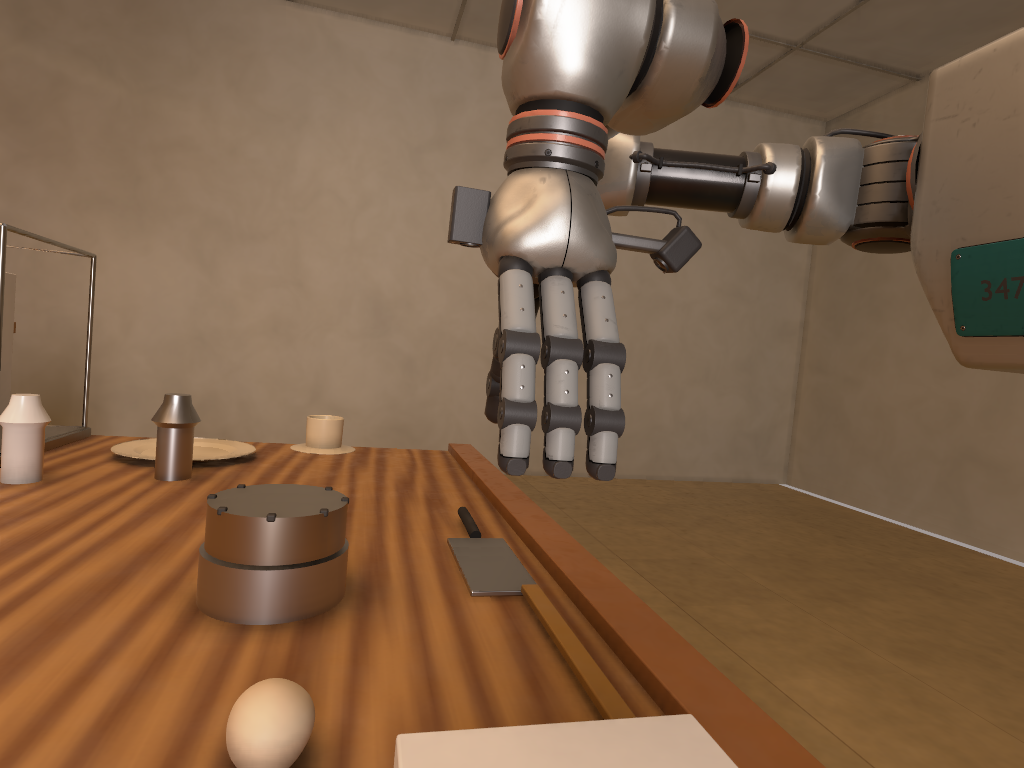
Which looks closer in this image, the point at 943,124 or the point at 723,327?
the point at 943,124

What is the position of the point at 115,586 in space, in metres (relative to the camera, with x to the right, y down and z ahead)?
(-0.392, 0.200, 0.582)

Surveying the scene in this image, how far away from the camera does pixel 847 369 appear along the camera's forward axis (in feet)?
17.383

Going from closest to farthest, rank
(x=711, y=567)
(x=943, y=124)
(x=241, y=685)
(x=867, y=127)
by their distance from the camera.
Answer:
1. (x=241, y=685)
2. (x=943, y=124)
3. (x=711, y=567)
4. (x=867, y=127)

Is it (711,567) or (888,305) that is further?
(888,305)

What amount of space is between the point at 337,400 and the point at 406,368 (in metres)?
0.613

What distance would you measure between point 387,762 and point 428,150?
16.406 ft

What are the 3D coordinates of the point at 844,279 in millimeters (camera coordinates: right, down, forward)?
(3056, -960, 5407)

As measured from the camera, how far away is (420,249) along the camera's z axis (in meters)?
4.877

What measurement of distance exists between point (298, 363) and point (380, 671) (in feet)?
14.878

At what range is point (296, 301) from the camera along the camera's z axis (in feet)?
15.297

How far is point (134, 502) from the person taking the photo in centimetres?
86.0

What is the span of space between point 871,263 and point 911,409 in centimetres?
133.9

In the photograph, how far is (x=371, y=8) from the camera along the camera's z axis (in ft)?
14.785

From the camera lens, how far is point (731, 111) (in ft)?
18.065

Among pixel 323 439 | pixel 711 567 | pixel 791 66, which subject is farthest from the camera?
pixel 791 66

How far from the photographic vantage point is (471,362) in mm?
5048

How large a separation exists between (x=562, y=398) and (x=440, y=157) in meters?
4.988

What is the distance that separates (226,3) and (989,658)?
6016 millimetres

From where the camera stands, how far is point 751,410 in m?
5.778

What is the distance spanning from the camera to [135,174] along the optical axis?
4.326 metres

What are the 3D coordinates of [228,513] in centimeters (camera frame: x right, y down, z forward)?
(-25.6, 11.7, 53.2)

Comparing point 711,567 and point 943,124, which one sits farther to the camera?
point 711,567
